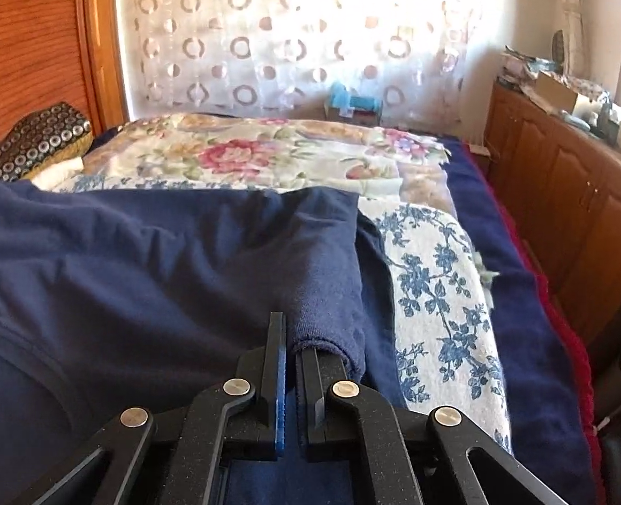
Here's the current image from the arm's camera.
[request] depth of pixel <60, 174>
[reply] roughly 36.5 centimetres
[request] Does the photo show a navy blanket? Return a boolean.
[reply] true
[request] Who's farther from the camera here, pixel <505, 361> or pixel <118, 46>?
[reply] pixel <118, 46>
